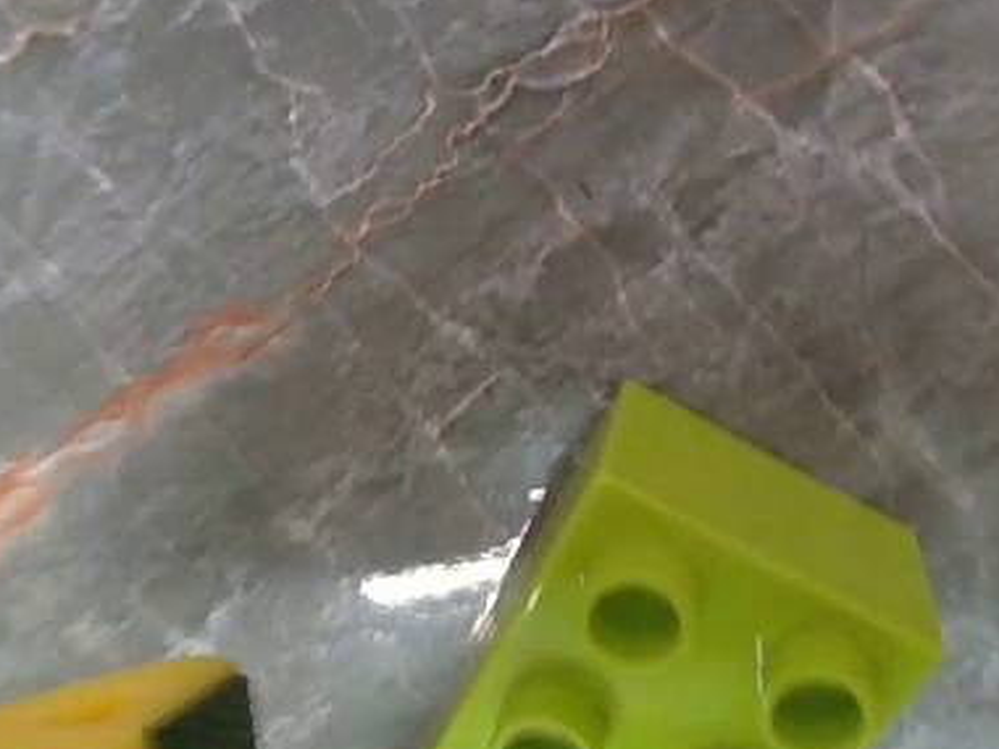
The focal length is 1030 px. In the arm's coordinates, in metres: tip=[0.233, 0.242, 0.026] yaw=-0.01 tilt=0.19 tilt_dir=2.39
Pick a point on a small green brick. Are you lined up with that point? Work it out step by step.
Small green brick: pixel (713, 626)
Where the gripper would land: (661, 703)
Gap right in the image ~ 0.005 m
Gap up in the image ~ 0.014 m
Image right, in the arm's axes = (cos(yaw), sin(yaw)) = (cos(-0.01), sin(-0.01)) = (1.000, -0.010)
Image up, in the arm's axes = (-sin(yaw), cos(yaw)) = (0.010, 1.000)
Move = gap right * image right + gap up * image up = 0.005 * (1.000, -0.010) + 0.014 * (0.010, 1.000) = (0.005, 0.014) m
Goal = tip + move = (0.233, 0.242) + (0.005, 0.014) = (0.238, 0.256) m
Distance to move = sqrt(0.005**2 + 0.014**2) = 0.015 m
Lined up (within 0.02 m)? 0.015 < 0.02, so yes
